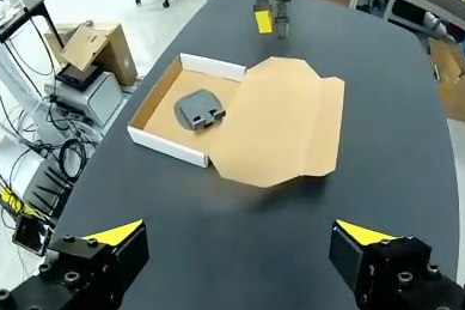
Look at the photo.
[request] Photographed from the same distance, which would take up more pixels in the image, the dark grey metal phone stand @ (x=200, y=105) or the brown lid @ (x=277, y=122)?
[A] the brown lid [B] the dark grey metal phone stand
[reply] A
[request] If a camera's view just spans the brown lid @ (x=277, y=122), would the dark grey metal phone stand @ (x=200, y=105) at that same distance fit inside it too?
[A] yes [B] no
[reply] A
